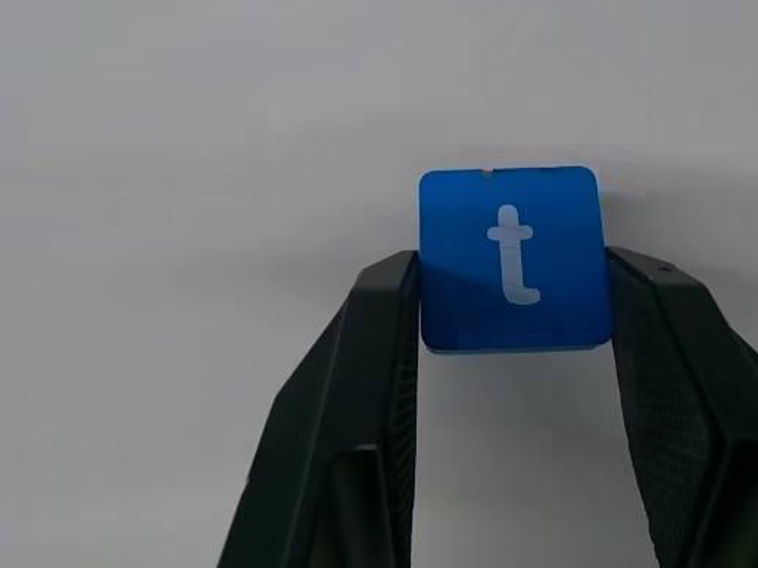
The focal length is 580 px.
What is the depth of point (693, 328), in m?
0.069
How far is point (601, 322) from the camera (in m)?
0.093
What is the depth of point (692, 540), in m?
0.063
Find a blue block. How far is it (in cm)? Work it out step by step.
Location: (511, 240)
Edges: (421, 263), (603, 257)
Size in the image = √((603 - 421)² + (263 - 257)²) = 182 px
Actual size ≈ 3.0 cm
Depth = focal length × actual size / size in the image = 580 × 3.0 / 182 = 9.6 cm
